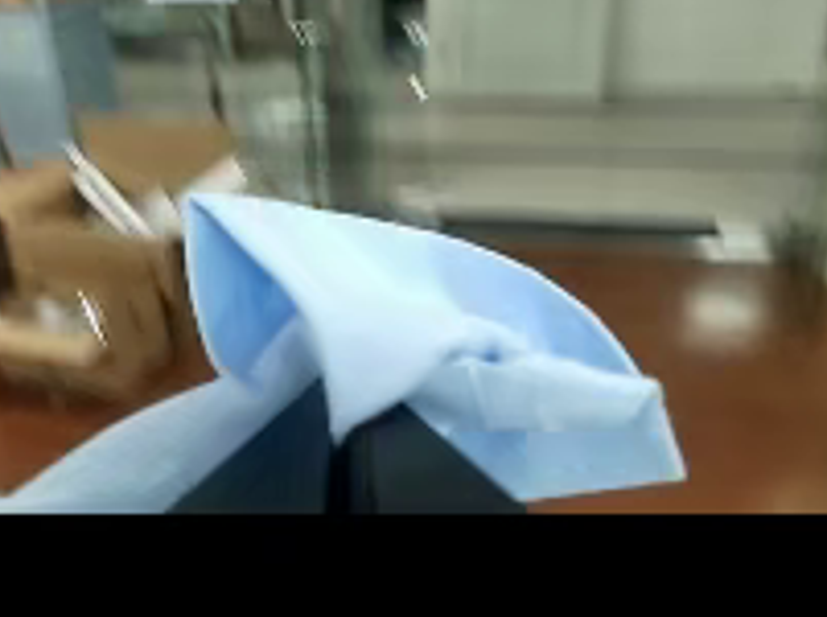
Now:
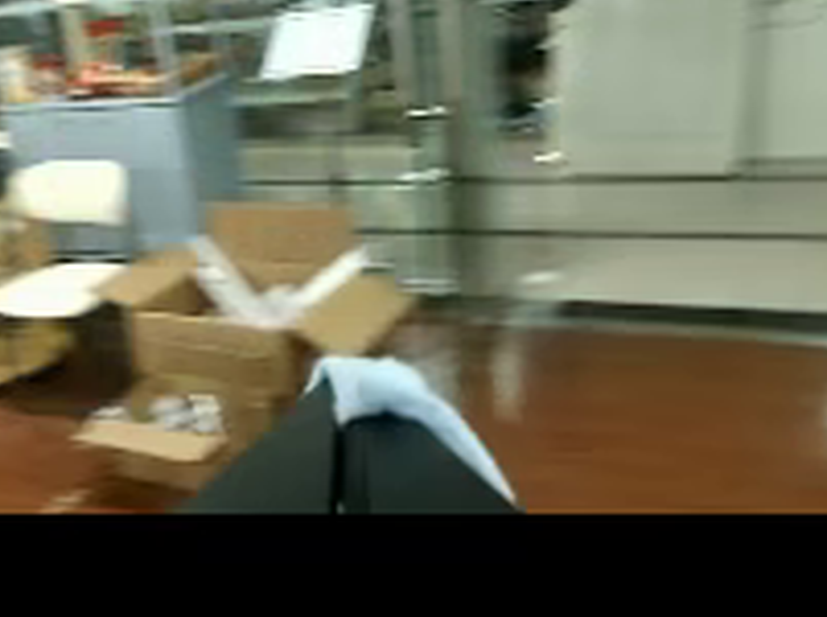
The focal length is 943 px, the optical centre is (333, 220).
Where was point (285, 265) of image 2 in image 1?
[163, 177]
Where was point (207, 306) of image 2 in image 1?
[83, 217]
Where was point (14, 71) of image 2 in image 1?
out of view
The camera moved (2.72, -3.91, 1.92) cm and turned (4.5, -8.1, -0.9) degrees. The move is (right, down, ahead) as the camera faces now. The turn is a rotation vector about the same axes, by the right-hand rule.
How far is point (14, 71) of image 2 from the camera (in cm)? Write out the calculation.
Same point in image 1: out of view, so can't triangulate
Depth by eye ≈ 227.5 cm
